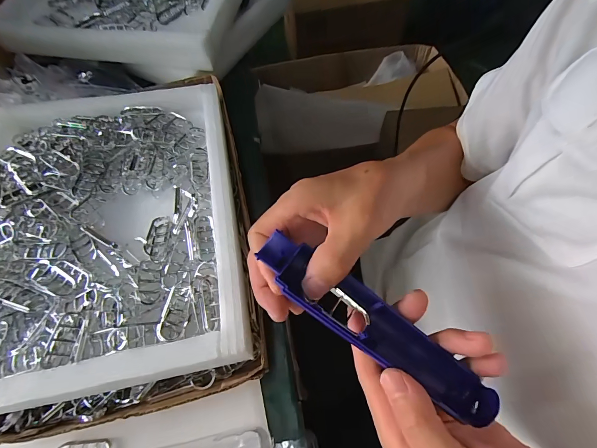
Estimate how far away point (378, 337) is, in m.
0.195
